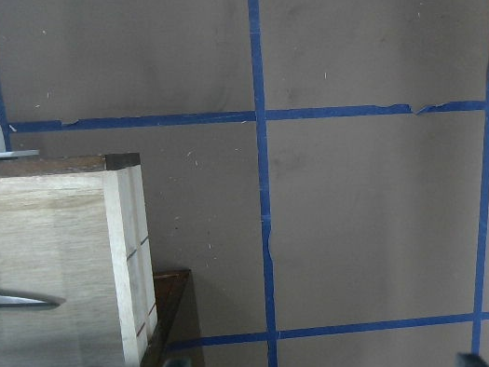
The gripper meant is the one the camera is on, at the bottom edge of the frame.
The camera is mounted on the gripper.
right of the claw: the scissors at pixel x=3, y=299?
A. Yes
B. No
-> B
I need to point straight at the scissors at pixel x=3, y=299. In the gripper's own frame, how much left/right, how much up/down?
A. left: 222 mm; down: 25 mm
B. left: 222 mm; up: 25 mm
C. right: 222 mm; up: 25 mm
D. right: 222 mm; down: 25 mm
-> A
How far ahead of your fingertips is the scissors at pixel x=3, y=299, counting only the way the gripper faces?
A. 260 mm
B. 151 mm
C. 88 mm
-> B
